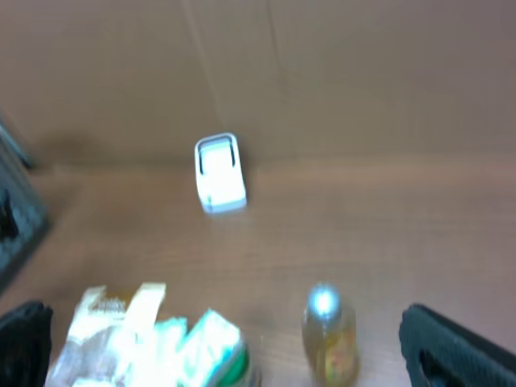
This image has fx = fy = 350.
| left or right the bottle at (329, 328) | right |
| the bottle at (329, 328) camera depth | 33.2 cm |
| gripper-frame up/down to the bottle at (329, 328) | down by 18.6 cm |
